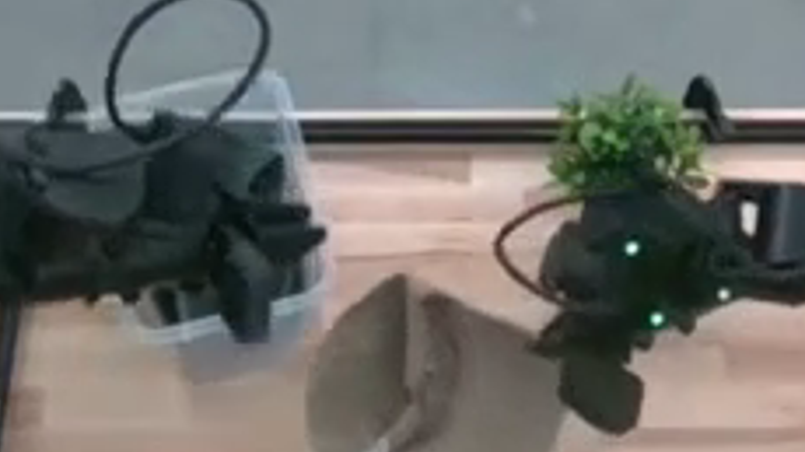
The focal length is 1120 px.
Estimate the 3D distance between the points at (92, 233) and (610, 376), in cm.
38.6
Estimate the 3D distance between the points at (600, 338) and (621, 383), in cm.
4.2
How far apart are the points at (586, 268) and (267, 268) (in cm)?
25.3
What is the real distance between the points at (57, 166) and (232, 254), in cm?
11.9
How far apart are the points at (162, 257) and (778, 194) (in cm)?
40.3
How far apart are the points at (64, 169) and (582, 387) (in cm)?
38.6
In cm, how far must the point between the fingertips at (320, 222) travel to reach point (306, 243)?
3.0
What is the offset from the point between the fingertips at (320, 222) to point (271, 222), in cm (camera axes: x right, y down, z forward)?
-3.4, 0.0, -0.4
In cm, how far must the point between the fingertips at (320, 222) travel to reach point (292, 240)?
4.3
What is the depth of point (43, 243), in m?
0.625
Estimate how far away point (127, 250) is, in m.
0.688
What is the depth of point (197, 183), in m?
0.688
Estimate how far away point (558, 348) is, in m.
0.893
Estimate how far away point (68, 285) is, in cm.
67.6
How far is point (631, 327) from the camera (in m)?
0.827
